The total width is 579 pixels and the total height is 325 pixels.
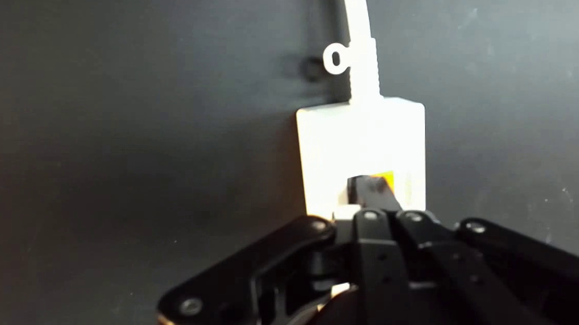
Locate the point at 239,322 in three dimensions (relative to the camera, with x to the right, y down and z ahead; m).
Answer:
(-0.011, 0.037, 0.087)

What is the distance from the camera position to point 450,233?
0.382 feet

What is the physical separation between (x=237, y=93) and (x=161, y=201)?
64mm

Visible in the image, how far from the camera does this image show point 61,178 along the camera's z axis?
171 mm

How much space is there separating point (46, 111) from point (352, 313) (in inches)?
5.88

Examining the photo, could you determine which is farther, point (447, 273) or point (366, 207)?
point (366, 207)

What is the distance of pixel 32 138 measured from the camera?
163mm

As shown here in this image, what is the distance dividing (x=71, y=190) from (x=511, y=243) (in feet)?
0.575

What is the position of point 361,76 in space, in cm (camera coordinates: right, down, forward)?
(3.4, -4.1, 18.0)

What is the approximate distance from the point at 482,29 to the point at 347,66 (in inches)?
3.48

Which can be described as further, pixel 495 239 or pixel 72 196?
pixel 72 196

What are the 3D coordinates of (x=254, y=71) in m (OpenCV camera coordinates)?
(-0.017, -0.044, 0.182)

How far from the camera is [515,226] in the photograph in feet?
0.857

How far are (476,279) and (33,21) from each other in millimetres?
179

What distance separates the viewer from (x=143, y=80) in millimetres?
169

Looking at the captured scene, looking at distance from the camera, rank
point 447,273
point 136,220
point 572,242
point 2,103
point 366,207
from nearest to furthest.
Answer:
point 447,273 < point 366,207 < point 2,103 < point 136,220 < point 572,242

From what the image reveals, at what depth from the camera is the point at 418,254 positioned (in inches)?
4.22

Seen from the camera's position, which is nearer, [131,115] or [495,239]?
[495,239]

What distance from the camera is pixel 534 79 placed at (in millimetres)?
231

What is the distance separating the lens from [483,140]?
9.14 inches

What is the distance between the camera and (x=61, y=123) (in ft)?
0.541

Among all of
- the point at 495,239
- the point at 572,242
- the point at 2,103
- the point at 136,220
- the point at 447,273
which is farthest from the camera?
the point at 572,242

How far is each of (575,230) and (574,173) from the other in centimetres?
4.9
